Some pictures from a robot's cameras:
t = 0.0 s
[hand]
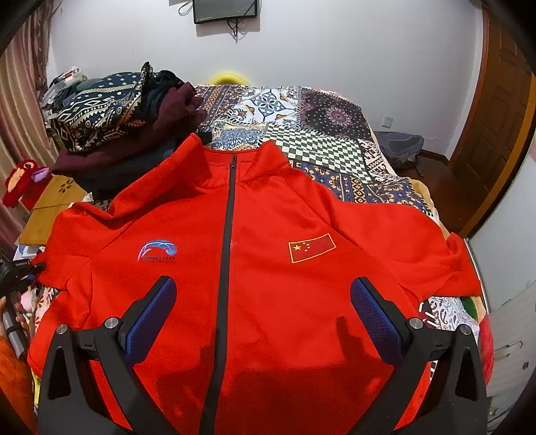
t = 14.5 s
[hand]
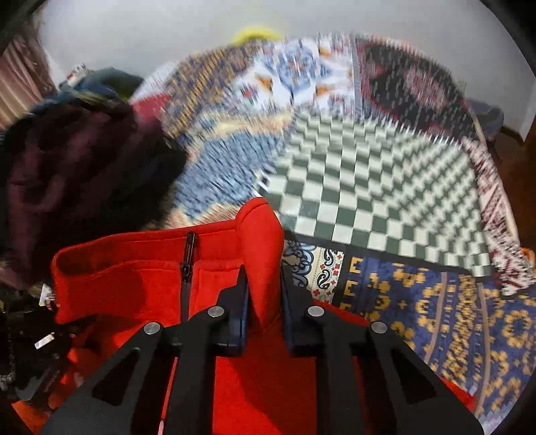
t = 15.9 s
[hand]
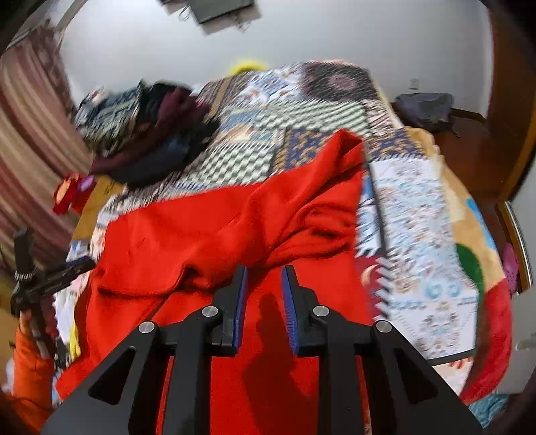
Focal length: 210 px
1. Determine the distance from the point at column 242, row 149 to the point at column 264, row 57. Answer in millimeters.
1190
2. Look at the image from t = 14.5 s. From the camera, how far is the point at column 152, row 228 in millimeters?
201
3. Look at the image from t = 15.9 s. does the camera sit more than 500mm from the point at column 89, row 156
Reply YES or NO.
YES
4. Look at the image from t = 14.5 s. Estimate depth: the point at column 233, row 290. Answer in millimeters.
94
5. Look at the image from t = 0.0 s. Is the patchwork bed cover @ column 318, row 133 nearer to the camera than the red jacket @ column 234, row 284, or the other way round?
red jacket
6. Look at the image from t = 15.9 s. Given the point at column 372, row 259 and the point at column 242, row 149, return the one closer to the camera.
point at column 372, row 259
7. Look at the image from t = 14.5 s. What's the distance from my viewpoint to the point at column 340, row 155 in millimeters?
191
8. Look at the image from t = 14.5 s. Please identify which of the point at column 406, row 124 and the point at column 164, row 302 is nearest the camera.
point at column 164, row 302
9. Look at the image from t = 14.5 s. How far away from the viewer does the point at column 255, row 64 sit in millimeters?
299
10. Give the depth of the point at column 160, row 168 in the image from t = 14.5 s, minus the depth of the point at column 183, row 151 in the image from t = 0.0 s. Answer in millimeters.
-59
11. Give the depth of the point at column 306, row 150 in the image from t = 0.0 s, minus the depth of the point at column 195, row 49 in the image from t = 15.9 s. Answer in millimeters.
-611
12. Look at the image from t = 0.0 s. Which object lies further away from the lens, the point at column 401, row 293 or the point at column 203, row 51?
point at column 203, row 51
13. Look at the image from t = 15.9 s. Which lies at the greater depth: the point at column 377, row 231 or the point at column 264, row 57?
point at column 264, row 57
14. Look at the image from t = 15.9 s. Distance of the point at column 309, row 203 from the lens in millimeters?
193
